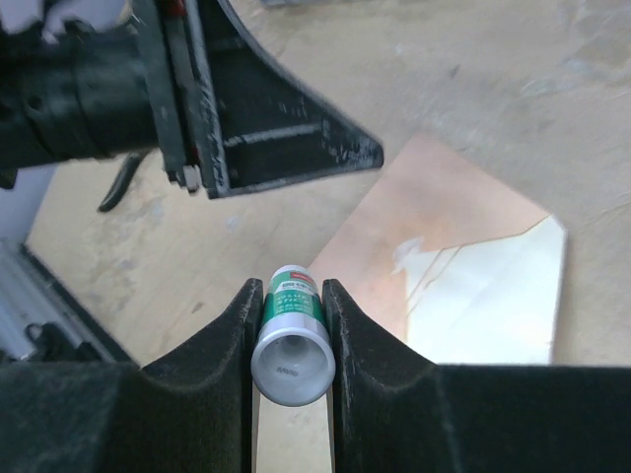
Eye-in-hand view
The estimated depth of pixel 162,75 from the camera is 17 cm.
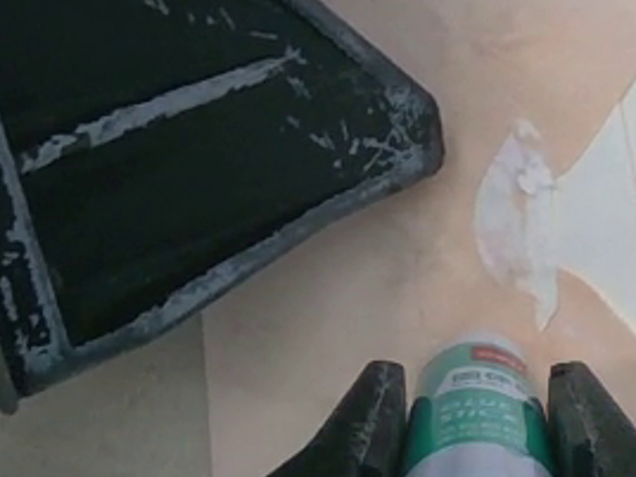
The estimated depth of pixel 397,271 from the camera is 17 cm.
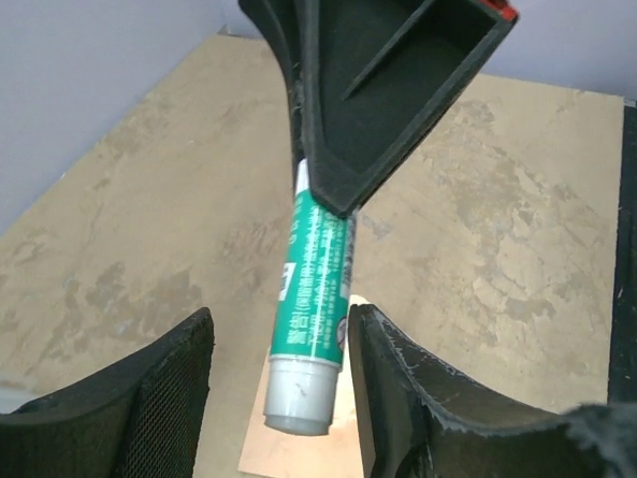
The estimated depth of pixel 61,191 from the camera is 63 cm.
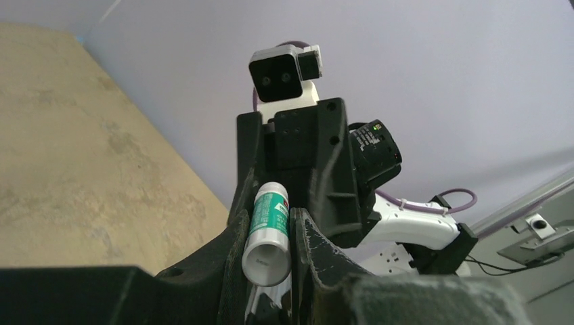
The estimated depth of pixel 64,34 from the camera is 67 cm.
